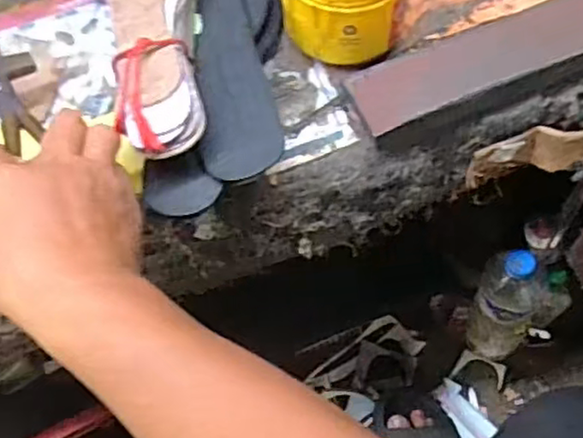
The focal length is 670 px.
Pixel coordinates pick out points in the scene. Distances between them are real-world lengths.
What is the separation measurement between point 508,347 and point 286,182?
479 mm

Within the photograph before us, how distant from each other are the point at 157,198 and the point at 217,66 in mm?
110

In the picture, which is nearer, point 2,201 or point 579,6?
point 2,201

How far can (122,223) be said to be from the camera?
1.311 ft

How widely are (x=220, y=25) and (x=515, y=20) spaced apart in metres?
0.23

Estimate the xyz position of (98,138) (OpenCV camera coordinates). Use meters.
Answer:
(-0.121, -0.050, 0.433)

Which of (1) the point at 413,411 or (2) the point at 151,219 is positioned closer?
(2) the point at 151,219

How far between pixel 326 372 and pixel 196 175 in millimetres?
606

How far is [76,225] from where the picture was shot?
377 millimetres

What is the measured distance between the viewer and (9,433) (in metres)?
0.78

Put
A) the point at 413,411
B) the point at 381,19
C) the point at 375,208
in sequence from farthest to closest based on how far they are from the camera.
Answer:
the point at 413,411 → the point at 375,208 → the point at 381,19

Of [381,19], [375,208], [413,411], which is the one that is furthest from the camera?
[413,411]

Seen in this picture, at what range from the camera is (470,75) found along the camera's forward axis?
0.49 metres

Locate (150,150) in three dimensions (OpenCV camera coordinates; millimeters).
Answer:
(-89, -43, 436)

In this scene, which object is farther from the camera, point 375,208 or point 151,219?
point 375,208

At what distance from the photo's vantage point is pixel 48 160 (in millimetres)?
396

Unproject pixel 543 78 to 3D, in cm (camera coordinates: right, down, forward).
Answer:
(19.1, -10.6, 49.8)

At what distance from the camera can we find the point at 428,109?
1.560ft

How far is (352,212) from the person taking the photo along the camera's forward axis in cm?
53.5

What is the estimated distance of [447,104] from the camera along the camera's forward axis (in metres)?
0.47

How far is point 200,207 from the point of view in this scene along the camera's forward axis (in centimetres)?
46.6

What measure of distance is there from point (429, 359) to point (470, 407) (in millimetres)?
96

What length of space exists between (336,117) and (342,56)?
4.5 centimetres
